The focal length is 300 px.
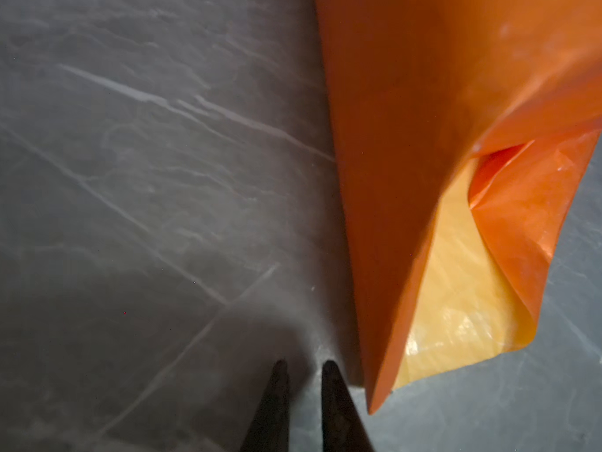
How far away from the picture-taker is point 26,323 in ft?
0.285

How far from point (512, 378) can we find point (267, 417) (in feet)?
0.371

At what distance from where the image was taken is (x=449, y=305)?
0.394 feet

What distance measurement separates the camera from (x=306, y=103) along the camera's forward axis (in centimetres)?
11.0

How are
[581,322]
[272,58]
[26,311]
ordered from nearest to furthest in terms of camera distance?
[26,311]
[272,58]
[581,322]

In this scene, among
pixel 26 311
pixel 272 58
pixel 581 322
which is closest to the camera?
pixel 26 311

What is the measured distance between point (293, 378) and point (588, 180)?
0.553ft

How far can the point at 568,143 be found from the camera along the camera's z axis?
13.3 centimetres

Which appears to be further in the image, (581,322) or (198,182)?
(581,322)

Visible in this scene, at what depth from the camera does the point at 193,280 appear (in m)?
0.098

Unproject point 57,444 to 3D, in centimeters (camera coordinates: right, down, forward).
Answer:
(-6.8, 5.7, 8.7)

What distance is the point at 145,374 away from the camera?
3.68 inches

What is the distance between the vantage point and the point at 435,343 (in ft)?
0.387

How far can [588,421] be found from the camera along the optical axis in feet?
0.446

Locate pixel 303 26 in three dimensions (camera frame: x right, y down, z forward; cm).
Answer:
(0.1, -7.2, 11.1)

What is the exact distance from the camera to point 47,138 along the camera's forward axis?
8.9 centimetres

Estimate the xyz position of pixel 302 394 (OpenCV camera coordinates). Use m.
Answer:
(0.001, 0.054, 0.105)

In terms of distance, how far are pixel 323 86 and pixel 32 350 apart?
0.120 metres

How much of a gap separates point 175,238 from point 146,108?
41 millimetres

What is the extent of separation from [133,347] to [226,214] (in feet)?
0.152

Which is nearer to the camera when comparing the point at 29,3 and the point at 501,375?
the point at 29,3

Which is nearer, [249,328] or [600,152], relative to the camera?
[249,328]

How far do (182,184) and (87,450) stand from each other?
0.076 metres
